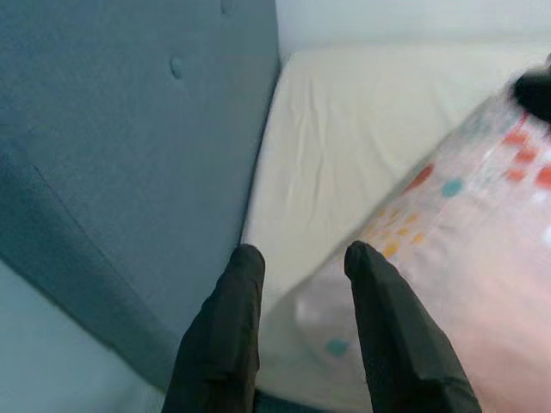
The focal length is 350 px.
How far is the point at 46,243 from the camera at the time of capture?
0.755 feet

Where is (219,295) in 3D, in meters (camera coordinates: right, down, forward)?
(-0.013, 0.020, 0.078)

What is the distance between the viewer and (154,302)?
325 mm

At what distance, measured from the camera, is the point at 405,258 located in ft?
1.046

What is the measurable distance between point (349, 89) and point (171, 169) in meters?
0.551

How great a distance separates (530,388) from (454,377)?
0.259 meters

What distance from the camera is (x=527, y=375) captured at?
0.251 metres

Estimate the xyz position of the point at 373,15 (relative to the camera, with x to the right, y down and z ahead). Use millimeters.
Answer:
(229, -466, 852)

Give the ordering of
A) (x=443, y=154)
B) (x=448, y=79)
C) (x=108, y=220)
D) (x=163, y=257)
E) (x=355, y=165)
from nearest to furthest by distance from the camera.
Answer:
(x=108, y=220) < (x=163, y=257) < (x=443, y=154) < (x=355, y=165) < (x=448, y=79)

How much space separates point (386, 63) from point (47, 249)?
0.811m

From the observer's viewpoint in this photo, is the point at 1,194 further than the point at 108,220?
No

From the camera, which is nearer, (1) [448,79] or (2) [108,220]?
(2) [108,220]

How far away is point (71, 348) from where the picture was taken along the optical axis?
1.080 ft

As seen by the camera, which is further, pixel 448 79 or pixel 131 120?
pixel 448 79

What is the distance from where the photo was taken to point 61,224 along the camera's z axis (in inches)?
8.71

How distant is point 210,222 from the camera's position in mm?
452

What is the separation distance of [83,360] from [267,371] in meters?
0.195

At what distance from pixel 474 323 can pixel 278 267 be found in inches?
10.22

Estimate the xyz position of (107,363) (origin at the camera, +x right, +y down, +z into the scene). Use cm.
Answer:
(-18.4, 16.9, 37.5)

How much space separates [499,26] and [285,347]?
0.917 m

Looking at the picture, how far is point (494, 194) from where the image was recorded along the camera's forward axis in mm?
330

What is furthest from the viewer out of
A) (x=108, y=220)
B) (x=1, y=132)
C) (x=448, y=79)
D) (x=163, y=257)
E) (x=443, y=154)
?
(x=448, y=79)

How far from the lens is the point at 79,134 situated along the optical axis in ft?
0.755
